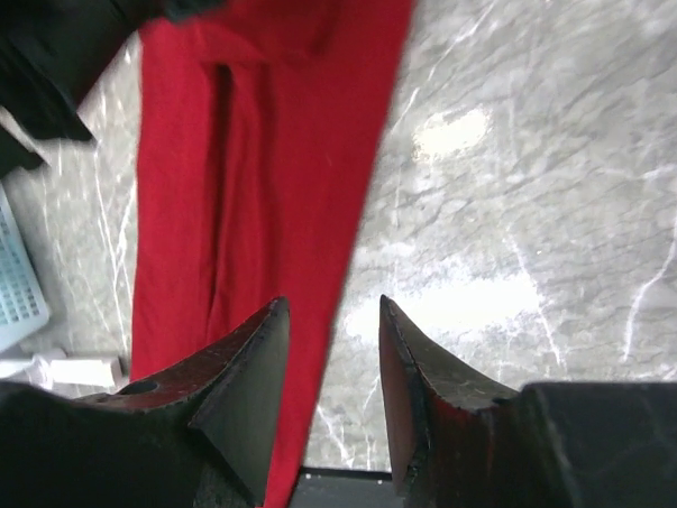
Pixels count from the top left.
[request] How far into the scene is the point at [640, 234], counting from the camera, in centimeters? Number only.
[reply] 22.3
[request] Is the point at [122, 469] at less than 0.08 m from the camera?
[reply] Yes
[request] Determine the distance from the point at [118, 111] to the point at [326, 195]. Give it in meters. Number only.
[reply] 0.264
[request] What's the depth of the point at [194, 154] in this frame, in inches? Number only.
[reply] 15.1
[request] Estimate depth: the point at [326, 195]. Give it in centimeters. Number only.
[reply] 31.7
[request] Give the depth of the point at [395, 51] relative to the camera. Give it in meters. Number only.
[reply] 0.267
